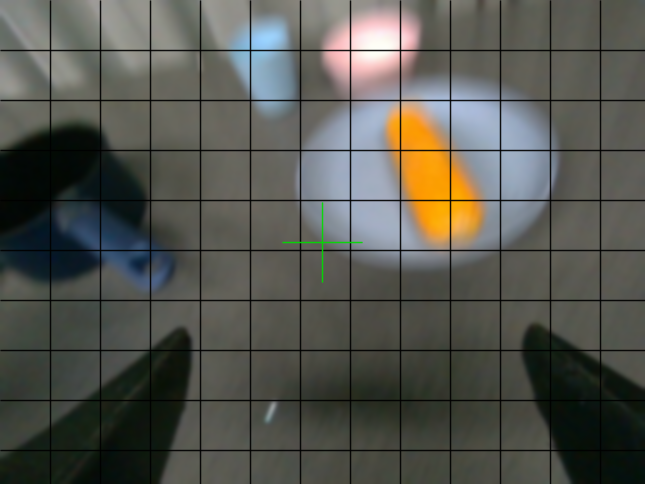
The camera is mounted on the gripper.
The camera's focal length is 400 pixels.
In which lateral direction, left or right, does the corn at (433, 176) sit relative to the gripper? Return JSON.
{"value": "right"}
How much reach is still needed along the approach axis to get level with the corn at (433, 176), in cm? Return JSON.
{"value_cm": 22}
